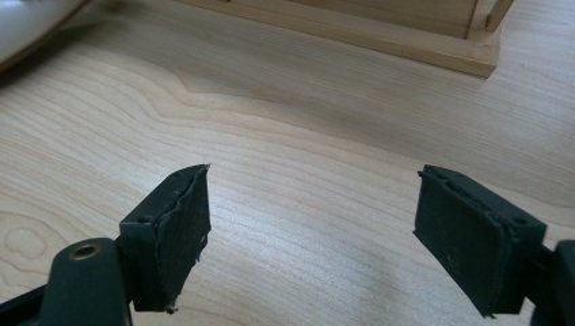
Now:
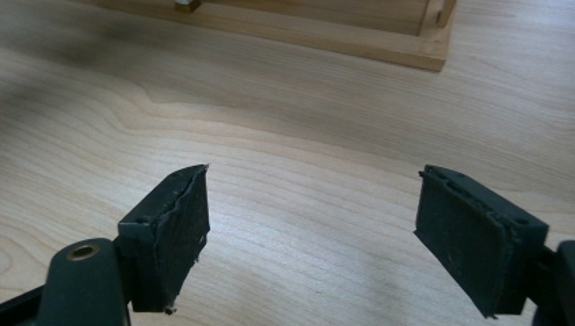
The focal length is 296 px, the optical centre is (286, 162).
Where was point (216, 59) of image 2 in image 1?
[253, 51]
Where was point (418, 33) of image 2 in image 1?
[465, 36]
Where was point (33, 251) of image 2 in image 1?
[67, 237]
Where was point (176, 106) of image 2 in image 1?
[213, 97]
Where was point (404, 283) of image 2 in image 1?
[453, 296]
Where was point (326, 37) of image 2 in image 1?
[369, 35]
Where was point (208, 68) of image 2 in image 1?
[244, 60]
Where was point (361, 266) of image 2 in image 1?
[407, 276]
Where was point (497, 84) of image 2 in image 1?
[549, 95]
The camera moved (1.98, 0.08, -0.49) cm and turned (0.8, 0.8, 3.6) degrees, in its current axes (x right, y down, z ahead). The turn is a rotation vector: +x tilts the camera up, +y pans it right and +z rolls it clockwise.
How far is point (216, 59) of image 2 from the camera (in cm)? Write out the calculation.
Match in image 1: (253, 51)
Lens distortion: small
With the camera's turn undone = (253, 51) rotated by (-0.8, -0.8, -3.6) degrees = (242, 58)
Shift in x = 242 − 216 = 26 px
Pixels from centre = 242 − 286 = -44 px
Depth = (focal length × move right − pixels from centre × move ahead) / shift = (296 × 1.98 − (-44) × (-0.49)) / 26 = (586.08 − 21.56) / 26 = 564.52 / 26 = 21.7 cm
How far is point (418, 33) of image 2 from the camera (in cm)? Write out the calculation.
Match in image 1: (465, 36)
Lens distortion: small
With the camera's turn undone = (465, 36) rotated by (-0.8, -0.8, -3.6) degrees = (450, 31)
Shift in x = 450 − 418 = 32 px
Pixels from centre = 450 − 286 = 164 px
Depth = (focal length × move right − pixels from centre × move ahead) / shift = (296 × 1.98 − 164 × (-0.49)) / 32 = (586.08 − (-80.36)) / 32 = 666.44 / 32 = 20.8 cm
